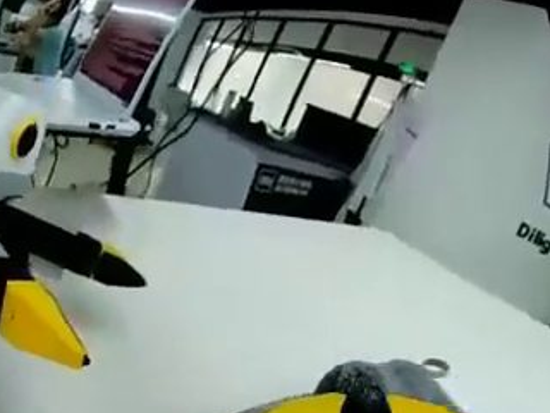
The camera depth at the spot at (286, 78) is 475 cm.
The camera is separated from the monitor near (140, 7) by 48 cm.
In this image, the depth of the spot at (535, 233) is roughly 202 cm.
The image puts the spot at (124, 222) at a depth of 49 cm.
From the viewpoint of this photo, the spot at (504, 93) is 220 cm away.
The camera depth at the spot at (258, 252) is 57 cm.
